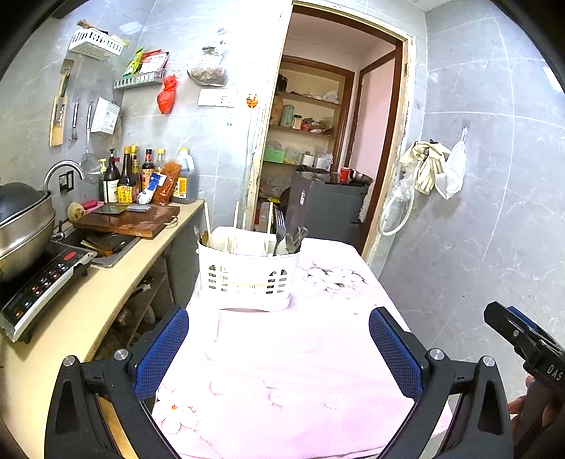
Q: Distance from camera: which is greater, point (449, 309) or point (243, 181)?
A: point (243, 181)
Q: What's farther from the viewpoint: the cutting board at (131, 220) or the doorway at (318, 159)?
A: doorway
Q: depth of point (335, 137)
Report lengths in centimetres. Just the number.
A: 203.4
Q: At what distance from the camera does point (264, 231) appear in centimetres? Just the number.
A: 201.1
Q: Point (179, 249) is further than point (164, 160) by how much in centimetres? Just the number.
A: 20.7
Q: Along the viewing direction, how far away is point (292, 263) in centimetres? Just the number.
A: 39.2
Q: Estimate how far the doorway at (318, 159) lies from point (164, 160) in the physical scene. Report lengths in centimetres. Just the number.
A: 162.4
